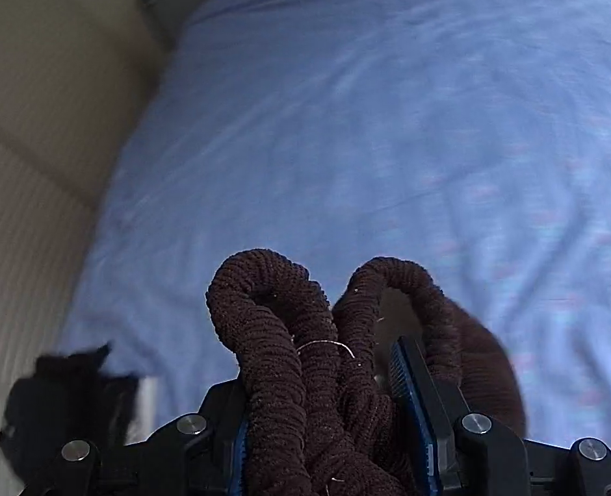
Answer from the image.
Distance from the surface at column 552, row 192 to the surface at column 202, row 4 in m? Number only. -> 1.464
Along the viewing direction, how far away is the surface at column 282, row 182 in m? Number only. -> 0.604
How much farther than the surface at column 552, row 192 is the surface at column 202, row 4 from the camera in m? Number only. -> 0.959
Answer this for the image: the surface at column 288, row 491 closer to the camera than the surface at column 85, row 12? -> Yep.
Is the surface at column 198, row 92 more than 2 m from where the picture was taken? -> Nope.
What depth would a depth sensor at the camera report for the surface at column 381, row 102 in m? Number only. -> 0.567
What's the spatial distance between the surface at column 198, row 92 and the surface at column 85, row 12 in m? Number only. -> 1.354
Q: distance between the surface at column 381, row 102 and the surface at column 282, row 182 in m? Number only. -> 0.194
